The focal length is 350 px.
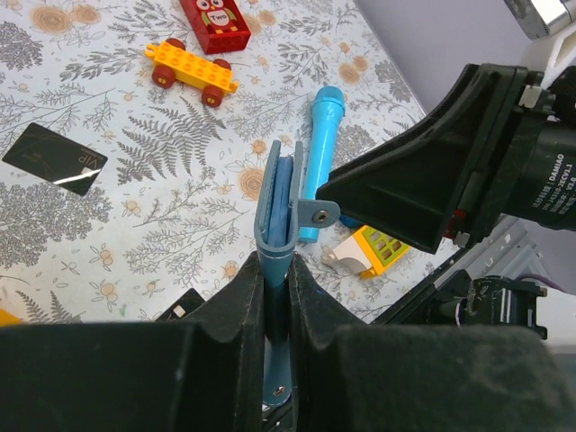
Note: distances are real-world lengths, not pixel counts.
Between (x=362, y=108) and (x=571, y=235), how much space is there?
421mm

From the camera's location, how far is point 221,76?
0.457m

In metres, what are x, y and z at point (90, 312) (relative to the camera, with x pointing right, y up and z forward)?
(-0.191, -0.094, 0.349)

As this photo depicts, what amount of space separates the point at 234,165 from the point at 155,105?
0.122 meters

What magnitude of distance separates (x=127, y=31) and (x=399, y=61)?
0.493 metres

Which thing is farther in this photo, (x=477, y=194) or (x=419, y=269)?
(x=419, y=269)

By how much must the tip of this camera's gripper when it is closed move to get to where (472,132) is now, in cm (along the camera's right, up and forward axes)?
(9.7, 6.1, 2.5)

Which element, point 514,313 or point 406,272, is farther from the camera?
point 406,272

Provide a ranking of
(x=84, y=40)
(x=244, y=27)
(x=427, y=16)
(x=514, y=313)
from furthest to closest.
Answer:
(x=427, y=16)
(x=244, y=27)
(x=84, y=40)
(x=514, y=313)

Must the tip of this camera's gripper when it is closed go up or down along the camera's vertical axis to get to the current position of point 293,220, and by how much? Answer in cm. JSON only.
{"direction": "up", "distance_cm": 1.8}

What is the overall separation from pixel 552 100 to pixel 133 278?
37.2cm

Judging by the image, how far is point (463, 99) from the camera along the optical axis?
0.168 meters

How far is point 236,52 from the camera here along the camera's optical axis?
0.514 m

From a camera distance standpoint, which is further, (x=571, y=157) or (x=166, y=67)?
(x=166, y=67)

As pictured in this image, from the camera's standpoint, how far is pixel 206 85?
17.89 inches

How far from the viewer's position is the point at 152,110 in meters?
0.437

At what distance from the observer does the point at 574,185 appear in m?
0.175

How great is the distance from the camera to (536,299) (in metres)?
0.382

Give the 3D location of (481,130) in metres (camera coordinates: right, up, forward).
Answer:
(0.096, 0.043, 0.168)

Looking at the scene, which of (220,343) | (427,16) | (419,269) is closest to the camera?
(220,343)

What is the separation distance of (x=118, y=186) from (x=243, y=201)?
0.481 ft

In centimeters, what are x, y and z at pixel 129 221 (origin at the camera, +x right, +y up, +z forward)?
(-16.8, -0.3, 38.8)

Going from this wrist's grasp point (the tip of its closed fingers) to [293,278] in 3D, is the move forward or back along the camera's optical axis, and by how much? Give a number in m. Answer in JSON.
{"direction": "back", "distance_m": 0.037}

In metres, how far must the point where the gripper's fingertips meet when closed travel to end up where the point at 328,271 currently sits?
0.329

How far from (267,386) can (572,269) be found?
0.696m

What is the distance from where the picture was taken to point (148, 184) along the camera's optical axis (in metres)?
0.409

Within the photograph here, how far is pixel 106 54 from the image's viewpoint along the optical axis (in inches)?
17.13
